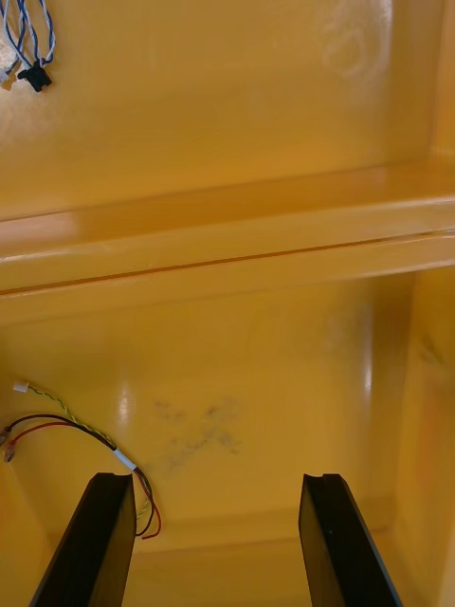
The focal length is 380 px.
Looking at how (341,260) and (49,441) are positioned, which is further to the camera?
(49,441)

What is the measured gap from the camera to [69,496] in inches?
11.76

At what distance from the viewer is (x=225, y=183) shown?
0.664 ft

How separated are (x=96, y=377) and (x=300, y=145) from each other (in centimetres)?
19.1

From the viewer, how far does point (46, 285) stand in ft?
0.511

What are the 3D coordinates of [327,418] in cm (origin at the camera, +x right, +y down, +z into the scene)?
(7.9, 8.5, 27.4)

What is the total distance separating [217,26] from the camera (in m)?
0.173

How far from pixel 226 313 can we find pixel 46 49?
163 millimetres

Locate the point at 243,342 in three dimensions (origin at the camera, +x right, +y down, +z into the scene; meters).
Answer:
(0.015, 0.026, 0.244)

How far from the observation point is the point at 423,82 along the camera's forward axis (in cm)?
18.6

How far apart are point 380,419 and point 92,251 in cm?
23.8

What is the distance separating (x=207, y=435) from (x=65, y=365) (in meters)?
0.112

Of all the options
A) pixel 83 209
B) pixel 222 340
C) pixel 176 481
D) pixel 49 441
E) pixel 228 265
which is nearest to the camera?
pixel 228 265

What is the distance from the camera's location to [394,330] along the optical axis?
246mm

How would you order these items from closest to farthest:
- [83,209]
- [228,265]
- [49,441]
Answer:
[228,265]
[83,209]
[49,441]

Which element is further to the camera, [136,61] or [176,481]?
[176,481]

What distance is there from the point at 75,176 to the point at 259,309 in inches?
5.09

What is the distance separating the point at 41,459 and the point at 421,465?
27.7cm

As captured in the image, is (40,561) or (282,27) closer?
(282,27)

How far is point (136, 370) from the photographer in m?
0.250

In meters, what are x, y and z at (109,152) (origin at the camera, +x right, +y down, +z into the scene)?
(-0.057, -0.078, 0.194)

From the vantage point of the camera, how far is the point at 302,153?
198 mm

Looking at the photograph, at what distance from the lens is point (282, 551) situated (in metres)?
0.325
